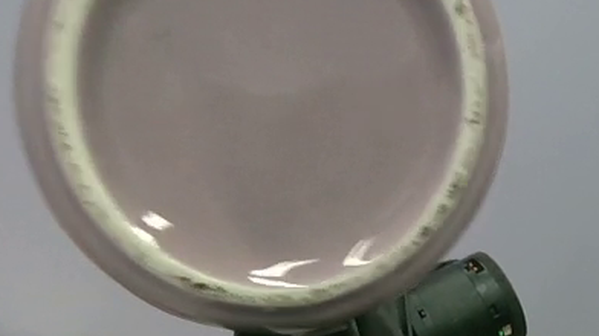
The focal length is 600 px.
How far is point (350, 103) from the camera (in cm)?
11.1
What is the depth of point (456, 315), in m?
0.307
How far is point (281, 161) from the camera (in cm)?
11.1
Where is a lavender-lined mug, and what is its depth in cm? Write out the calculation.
Position in the image: (262, 81)
Edge pixels: (16, 99), (506, 99)
Size in the image = 506 − 16 = 490 px
Actual size ≈ 8.8 cm
Distance = focal length × actual size / size in the image = 600 × 8.8 / 490 = 10.8 cm
